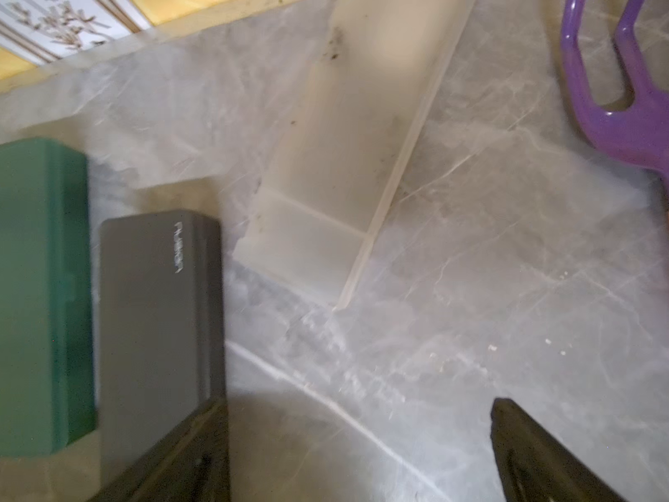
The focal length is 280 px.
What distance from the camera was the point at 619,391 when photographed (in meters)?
0.14

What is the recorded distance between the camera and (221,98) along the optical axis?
205mm

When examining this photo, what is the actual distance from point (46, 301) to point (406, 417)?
244 mm

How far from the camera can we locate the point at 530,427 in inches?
2.97

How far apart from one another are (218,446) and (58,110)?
0.929 ft

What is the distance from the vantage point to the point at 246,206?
7.66 inches

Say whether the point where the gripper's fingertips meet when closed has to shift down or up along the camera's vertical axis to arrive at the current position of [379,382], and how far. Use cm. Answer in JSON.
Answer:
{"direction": "down", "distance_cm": 2.2}

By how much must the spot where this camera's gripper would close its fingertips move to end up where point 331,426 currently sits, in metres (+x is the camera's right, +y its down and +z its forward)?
(-0.007, 0.049, 0.076)

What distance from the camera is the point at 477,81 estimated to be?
0.546 feet

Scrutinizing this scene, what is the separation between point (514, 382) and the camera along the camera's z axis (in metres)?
0.15

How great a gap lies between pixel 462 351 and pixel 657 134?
0.471 feet

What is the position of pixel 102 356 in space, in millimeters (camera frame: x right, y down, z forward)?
(-144, 61, 183)

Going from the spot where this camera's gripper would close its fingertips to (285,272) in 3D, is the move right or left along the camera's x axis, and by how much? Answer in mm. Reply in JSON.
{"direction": "left", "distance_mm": 36}

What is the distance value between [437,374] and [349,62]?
0.623ft

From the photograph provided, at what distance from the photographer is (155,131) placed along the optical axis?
215 mm

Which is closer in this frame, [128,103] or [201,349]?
[201,349]

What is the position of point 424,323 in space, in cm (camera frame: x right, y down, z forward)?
(5.3, 4.0, 16.3)

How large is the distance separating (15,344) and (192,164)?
161mm

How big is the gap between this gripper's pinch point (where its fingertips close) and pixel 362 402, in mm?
81

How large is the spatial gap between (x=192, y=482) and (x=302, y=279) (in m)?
0.11

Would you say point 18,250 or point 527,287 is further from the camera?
point 18,250

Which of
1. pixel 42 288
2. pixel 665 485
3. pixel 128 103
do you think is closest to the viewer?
pixel 665 485

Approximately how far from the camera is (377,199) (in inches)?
6.87

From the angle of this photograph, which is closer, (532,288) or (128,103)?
(532,288)

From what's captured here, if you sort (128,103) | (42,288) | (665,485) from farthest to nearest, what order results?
(128,103), (42,288), (665,485)

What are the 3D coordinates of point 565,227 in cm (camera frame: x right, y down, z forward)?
(12.9, -1.2, 15.0)

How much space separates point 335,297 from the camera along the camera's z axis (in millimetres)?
176
